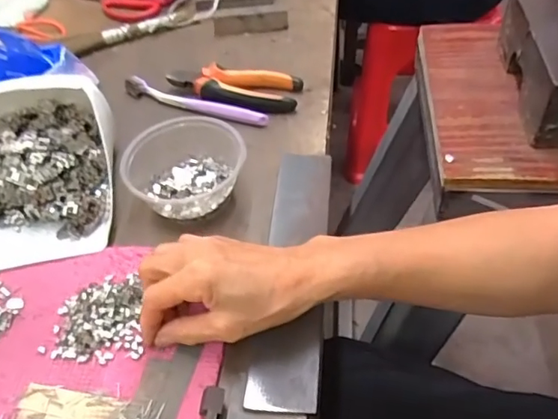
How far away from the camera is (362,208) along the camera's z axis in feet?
3.227

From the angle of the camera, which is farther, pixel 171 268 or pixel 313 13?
pixel 313 13

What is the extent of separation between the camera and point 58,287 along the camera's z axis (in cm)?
41.7

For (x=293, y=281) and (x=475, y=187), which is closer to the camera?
(x=293, y=281)

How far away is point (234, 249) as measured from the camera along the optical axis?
0.350 metres

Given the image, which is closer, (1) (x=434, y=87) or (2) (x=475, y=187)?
(2) (x=475, y=187)

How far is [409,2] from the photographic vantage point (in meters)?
1.080

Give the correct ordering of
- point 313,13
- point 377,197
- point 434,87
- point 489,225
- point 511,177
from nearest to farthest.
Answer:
1. point 489,225
2. point 511,177
3. point 434,87
4. point 313,13
5. point 377,197

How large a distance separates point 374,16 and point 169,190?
806 millimetres

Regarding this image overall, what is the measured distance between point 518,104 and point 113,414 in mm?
512

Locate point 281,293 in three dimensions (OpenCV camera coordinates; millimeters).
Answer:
(2, 55, 338)

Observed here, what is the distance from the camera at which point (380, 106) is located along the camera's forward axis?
4.440 feet

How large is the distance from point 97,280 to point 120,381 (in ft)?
0.306

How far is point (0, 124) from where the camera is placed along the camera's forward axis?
1.662 feet

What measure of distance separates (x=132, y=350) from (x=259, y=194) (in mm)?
185

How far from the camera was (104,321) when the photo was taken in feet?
1.263

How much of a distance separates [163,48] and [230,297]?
43.7 centimetres

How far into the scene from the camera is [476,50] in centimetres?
67.1

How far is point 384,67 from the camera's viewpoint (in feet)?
4.183

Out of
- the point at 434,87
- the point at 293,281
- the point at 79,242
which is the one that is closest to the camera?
the point at 293,281

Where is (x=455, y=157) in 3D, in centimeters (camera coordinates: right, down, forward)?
(18.5, -5.4, 54.6)

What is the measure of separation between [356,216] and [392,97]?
69.6 centimetres

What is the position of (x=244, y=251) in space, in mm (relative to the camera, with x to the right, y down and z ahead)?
(-23, 28, 350)
